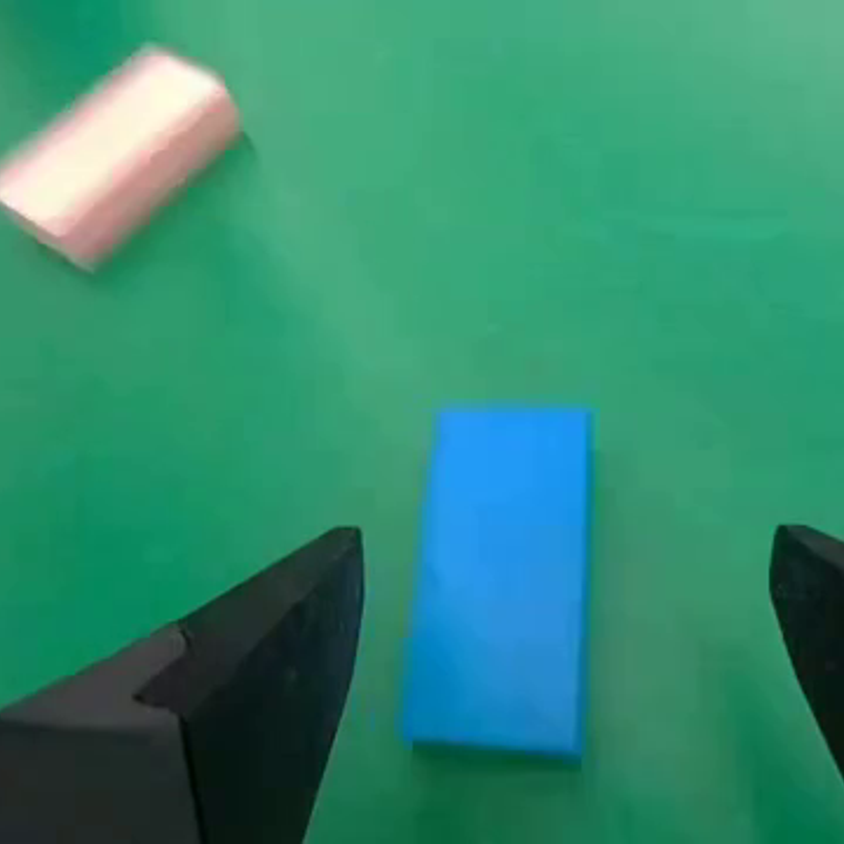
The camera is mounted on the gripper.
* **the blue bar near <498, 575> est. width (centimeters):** 3
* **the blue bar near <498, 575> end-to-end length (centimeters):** 6
